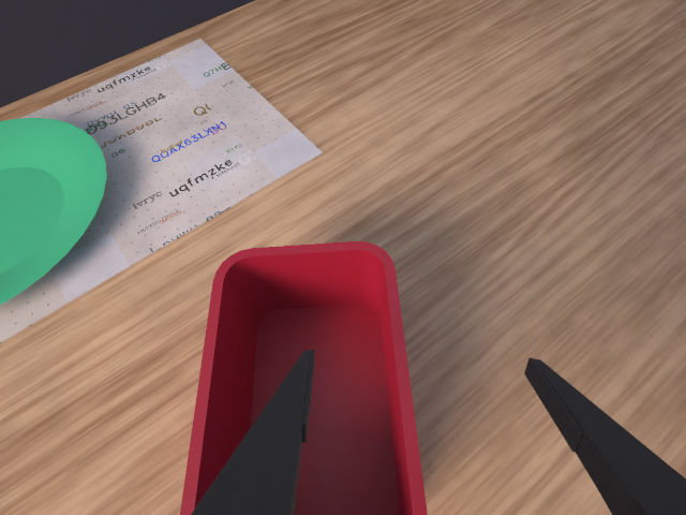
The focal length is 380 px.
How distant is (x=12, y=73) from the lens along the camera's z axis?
2.190 ft

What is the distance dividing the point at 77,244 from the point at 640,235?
0.437m

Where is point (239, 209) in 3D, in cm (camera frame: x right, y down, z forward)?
(-8.6, -4.0, 32.1)

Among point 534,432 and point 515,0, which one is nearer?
point 534,432

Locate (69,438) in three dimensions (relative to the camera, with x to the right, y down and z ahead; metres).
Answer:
(-0.169, 0.112, 0.237)

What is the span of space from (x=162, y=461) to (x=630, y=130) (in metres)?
0.447

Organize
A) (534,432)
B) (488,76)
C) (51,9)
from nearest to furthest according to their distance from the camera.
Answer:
(534,432) → (488,76) → (51,9)

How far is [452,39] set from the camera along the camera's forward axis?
42.7 cm

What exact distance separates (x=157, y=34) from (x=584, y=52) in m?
0.753

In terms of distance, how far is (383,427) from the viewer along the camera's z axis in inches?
8.98

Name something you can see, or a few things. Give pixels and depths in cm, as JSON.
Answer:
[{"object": "bin", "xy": [348, 377], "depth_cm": 24.4}]

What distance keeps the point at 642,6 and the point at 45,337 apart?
670mm

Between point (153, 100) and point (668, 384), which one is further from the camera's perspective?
point (153, 100)

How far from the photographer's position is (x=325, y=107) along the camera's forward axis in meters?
0.380

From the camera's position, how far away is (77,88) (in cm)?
41.8

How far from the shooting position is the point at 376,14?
46.0 centimetres

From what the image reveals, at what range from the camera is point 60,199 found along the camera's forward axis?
331mm

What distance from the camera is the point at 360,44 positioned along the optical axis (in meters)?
0.431
